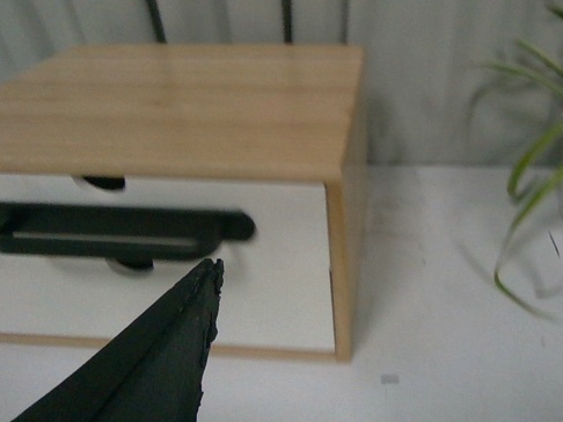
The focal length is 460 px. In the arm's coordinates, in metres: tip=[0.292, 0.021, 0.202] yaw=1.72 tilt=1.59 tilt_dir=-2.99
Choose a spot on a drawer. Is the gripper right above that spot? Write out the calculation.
Drawer: pixel (282, 256)
Going straight down, the gripper lands: below the picture
Gap right in the picture ~ -0.065 m
Gap up in the picture ~ 0.187 m
Picture right, in the arm's axes = (cos(yaw), sin(yaw)) = (cos(1.72), sin(1.72)) = (-0.149, 0.989)
Picture up, in the arm's axes = (-sin(yaw), cos(yaw)) = (-0.989, -0.149)
Move = gap right * picture right + gap up * picture up = -0.065 * (-0.149, 0.989) + 0.187 * (-0.989, -0.149) = (-0.175, -0.092) m
Goal = tip + move = (0.292, 0.021) + (-0.175, -0.092) = (0.117, -0.071) m
Length of the move = sqrt((-0.175)**2 + (-0.092)**2) = 0.198 m
Lined up (within 0.02 m)? 0.198 >= 0.02, so no
